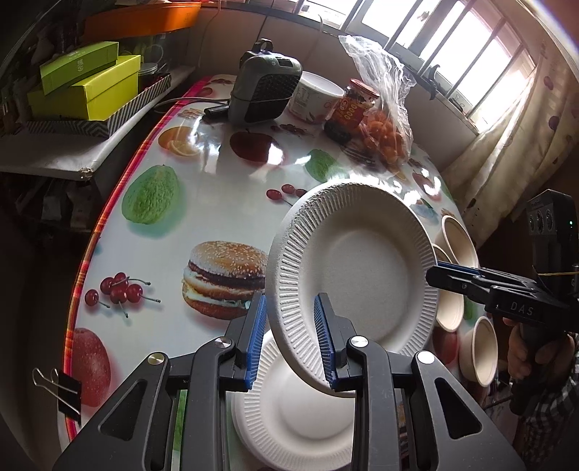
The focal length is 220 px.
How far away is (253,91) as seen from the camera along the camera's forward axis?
0.887ft

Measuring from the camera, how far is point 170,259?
202mm

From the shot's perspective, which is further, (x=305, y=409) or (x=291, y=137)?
(x=291, y=137)

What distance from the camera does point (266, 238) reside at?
253 millimetres

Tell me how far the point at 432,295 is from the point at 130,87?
1.877 ft

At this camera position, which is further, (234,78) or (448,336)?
(234,78)

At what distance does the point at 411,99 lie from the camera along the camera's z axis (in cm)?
52.1

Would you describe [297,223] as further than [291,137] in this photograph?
No

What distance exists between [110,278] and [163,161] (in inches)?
6.64

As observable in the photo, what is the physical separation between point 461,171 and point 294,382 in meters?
0.922

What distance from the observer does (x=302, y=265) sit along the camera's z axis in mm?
147

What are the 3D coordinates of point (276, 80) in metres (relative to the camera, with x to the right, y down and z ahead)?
(-0.017, -0.247, 0.274)

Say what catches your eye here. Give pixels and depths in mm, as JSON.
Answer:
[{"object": "white cup", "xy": [315, 96], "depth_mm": 368}, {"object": "white paper plate", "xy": [362, 268], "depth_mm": 169}, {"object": "grey heater", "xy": [264, 87], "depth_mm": 274}, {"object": "sauce jar", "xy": [351, 109], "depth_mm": 358}, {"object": "round table", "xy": [203, 203], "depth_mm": 245}]

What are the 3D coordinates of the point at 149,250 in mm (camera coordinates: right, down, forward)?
(-143, 7, 197)

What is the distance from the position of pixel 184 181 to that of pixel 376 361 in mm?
272

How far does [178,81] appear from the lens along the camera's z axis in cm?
40.6

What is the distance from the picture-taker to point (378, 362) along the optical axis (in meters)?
0.065

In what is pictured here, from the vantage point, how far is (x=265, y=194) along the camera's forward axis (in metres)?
0.283
